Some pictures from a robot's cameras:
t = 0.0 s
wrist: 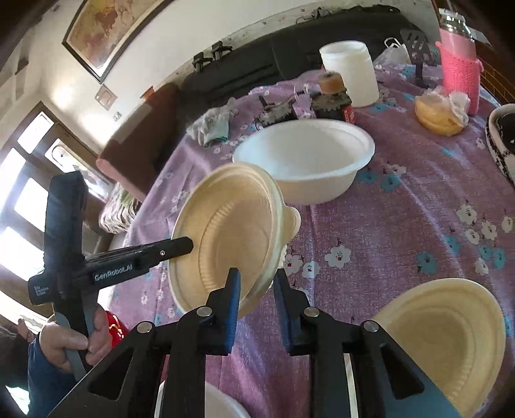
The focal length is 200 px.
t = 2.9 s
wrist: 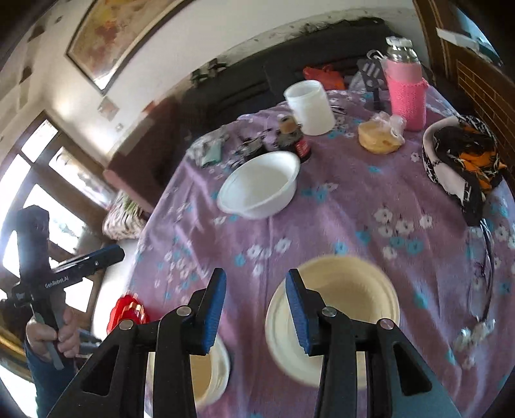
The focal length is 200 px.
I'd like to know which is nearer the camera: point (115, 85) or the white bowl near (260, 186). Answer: The white bowl near (260, 186).
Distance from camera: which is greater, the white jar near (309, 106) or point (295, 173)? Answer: The white jar near (309, 106).
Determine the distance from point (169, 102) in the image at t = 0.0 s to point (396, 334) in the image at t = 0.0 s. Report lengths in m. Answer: 1.80 m.
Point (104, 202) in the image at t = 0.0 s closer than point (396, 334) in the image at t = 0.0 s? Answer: No.
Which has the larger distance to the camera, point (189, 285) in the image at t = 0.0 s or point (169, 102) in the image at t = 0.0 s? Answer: Point (169, 102) in the image at t = 0.0 s.
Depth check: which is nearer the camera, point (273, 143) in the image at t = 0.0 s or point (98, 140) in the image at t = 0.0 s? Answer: Point (273, 143) in the image at t = 0.0 s.
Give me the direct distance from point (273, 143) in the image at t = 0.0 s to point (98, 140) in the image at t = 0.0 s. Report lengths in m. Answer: 3.31 m.
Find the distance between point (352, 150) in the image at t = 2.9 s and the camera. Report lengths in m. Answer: 0.32 m.
